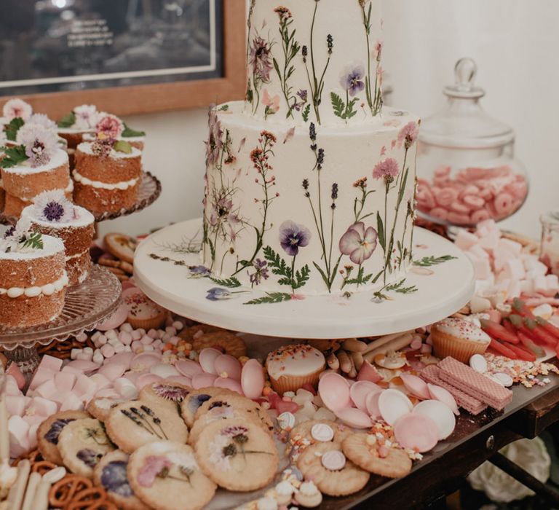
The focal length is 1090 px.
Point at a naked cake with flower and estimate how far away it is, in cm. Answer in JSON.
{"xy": [107, 169], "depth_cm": 115.8}
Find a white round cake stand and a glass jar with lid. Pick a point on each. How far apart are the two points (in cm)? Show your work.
White round cake stand: pixel (306, 312), depth ≈ 100.4 cm
Glass jar with lid: pixel (468, 160), depth ≈ 140.9 cm
Gap in the image plane ≈ 27.9 cm
Depth gap = 140.9 − 100.4 = 40.5 cm
Straight-line distance = √(gap in the image plane² + depth gap²) = √(27.9² + 40.5²) = 49.2 cm
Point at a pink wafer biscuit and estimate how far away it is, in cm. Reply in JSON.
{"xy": [474, 383], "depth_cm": 104.0}
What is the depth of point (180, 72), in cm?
143.7
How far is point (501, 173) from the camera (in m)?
1.408
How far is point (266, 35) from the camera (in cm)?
104.2
